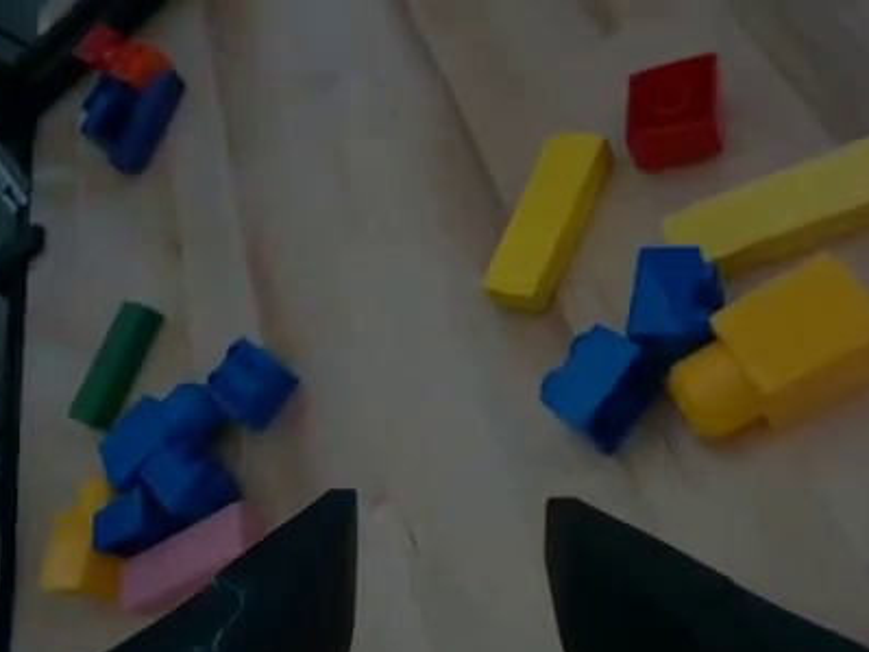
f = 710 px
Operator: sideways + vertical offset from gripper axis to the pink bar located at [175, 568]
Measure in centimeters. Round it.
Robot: 11cm to the left / 13cm down
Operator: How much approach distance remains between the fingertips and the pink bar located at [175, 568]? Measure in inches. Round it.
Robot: 7in
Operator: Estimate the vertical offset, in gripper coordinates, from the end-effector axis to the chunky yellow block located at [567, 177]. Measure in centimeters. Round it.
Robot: 4cm up
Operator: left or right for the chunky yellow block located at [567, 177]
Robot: right
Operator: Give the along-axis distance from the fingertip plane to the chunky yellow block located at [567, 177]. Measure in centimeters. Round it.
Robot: 20cm
